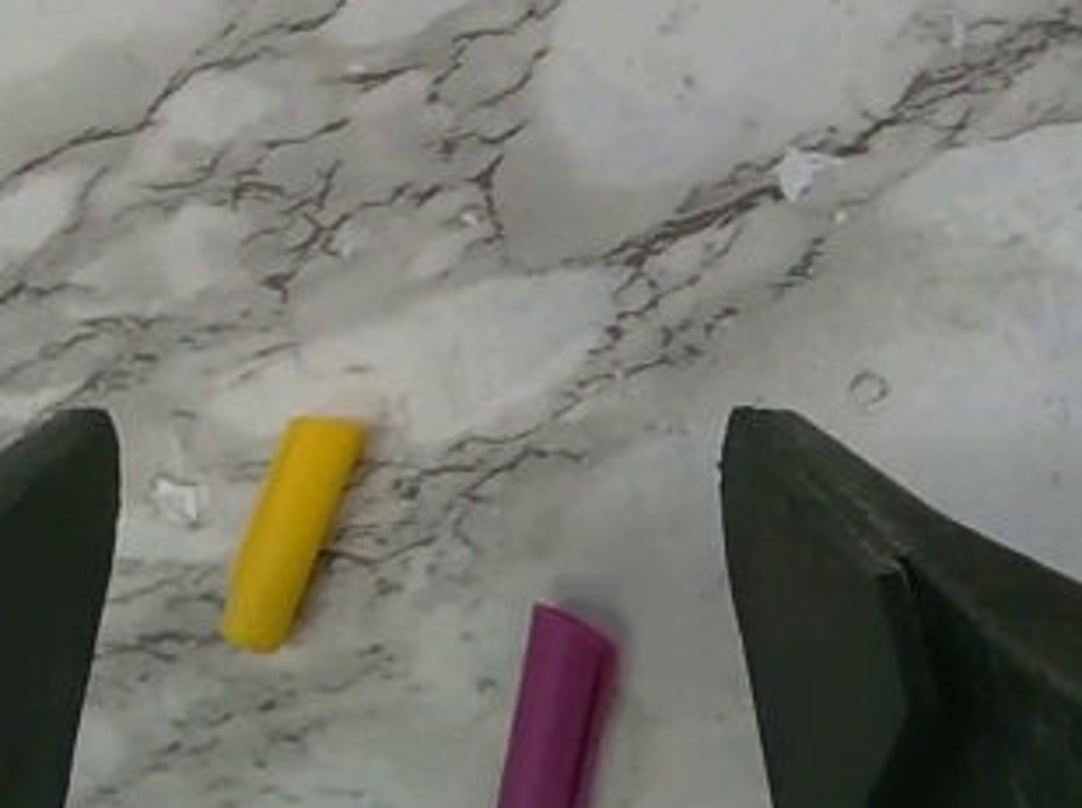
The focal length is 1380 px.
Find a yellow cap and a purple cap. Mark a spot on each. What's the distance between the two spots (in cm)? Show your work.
Yellow cap: at (316, 456), depth ~ 23.1 cm
Purple cap: at (565, 690), depth ~ 21.7 cm
Offset across the image ~ 5.4 cm
Depth offset = 23.1 - 21.7 = 1.4 cm
Total distance = sqrt(offset across the image**2 + depth offset**2) = sqrt(5.4**2 + 1.4**2) = 5.6 cm
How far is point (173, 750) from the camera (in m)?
0.242
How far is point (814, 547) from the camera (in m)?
0.110
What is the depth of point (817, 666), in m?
0.110
